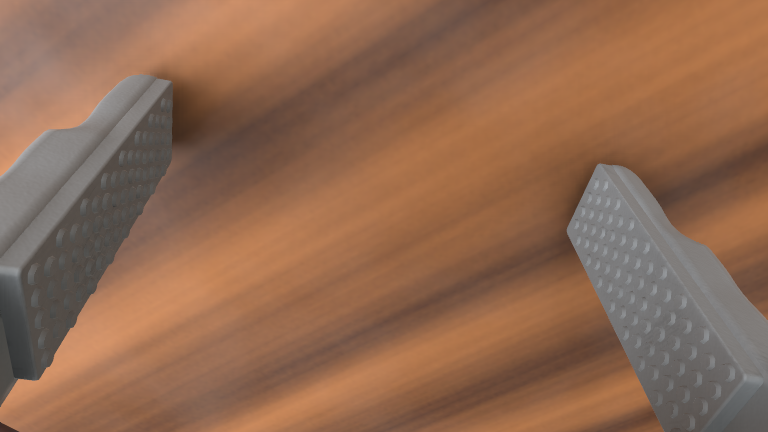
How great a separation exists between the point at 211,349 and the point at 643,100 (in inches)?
5.83

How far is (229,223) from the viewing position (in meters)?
0.161

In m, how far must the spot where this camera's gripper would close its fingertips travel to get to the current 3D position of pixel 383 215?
0.020

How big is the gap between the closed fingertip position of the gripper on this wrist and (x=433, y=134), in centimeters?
1.4

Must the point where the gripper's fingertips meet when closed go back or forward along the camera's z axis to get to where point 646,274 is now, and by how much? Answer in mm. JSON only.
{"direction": "back", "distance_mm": 27}

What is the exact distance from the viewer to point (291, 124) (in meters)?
0.145

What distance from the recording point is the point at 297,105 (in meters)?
0.142

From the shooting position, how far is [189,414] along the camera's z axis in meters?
0.207

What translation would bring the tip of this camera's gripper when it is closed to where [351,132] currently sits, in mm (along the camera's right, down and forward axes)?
(-9, -8, 1)

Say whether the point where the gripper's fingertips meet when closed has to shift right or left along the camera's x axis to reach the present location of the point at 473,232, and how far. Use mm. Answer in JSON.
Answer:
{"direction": "right", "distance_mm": 25}

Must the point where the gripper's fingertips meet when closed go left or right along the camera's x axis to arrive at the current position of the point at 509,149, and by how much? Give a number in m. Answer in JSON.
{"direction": "right", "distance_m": 0.032}

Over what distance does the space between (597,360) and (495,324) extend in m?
0.040

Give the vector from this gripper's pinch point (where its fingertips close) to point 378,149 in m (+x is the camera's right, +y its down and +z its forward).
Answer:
(-0.002, -0.004, 0.004)

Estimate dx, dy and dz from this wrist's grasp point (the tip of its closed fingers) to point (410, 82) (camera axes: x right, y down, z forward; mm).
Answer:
(6, -19, -6)

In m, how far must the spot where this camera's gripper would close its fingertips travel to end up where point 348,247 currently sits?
0.033

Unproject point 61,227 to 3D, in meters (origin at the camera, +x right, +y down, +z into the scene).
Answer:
(-0.048, 0.002, 0.086)

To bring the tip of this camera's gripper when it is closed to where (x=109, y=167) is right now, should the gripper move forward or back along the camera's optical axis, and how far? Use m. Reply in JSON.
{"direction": "back", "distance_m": 0.044}

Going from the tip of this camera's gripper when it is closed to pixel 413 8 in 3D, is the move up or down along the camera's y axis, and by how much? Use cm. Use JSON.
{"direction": "up", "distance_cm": 3.3}

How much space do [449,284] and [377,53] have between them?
0.074m

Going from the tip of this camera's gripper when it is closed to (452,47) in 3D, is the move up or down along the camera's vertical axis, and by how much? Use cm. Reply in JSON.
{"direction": "up", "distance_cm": 2.6}
